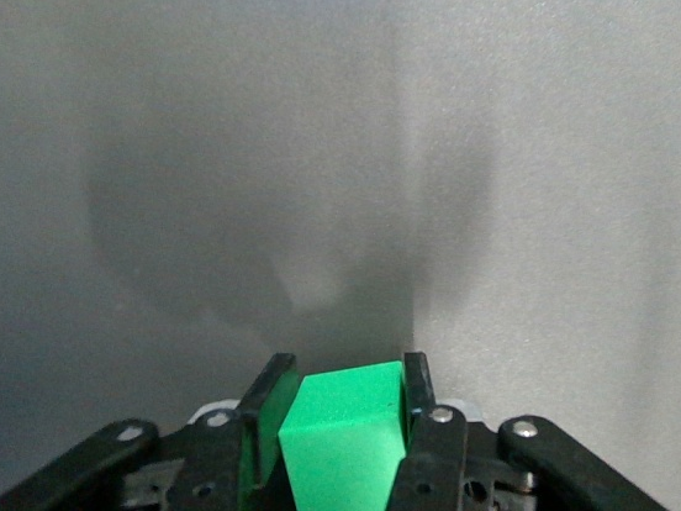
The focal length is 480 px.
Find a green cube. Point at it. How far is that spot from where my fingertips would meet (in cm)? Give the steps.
Where the fingertips would meet: pixel (348, 401), depth: about 16.4 cm
Green cube: pixel (341, 433), depth: about 13.1 cm
Ahead = object depth - fingertip depth = 13.1 - 16.4 = -3.3 cm
Right of the fingertips: about 0.0 cm
Down from the fingertips: about -0.3 cm
Total distance = sqrt(ahead^2 + right^2 + down^2) = sqrt((-3.3)^2 + 0.0^2 + (-0.3)^2) = 3.3 cm
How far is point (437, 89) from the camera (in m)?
0.160
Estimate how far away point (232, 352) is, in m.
0.175
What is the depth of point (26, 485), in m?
0.095
